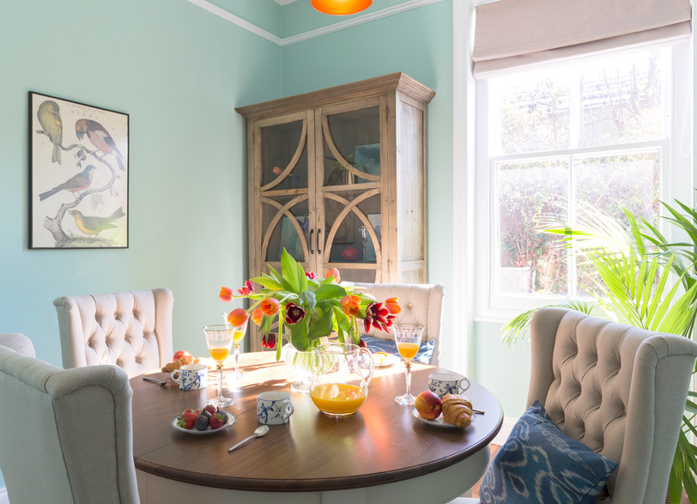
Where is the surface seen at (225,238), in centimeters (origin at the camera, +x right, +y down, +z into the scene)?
(-77, -9, 314)

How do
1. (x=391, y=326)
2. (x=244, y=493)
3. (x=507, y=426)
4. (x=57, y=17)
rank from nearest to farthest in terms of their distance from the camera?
(x=244, y=493) < (x=391, y=326) < (x=57, y=17) < (x=507, y=426)

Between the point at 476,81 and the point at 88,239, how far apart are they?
2.26 metres

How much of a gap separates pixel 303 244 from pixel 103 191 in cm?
112

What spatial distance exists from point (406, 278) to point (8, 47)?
84.0 inches

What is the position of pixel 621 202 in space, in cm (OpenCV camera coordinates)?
(139, -26, 257)

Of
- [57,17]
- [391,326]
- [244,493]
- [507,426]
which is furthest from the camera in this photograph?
[507,426]

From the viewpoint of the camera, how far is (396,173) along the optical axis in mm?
2661

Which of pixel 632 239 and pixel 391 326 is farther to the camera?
pixel 632 239

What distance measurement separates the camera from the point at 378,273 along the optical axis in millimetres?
2721

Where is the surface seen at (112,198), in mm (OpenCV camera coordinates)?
(-1165, -263, 2469)

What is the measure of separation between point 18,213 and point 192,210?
0.94 meters

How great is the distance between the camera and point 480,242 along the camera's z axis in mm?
2946

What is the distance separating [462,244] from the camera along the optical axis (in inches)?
112

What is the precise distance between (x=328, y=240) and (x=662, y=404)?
211 centimetres

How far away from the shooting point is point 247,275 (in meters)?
3.28

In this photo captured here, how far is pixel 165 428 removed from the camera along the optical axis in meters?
1.19

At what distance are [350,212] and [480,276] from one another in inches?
33.2

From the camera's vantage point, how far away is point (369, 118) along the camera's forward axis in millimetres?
2763

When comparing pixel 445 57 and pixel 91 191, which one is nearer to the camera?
pixel 91 191

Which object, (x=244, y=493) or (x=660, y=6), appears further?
(x=660, y=6)

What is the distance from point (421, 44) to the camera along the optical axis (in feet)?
9.85

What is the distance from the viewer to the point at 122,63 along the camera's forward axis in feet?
8.31
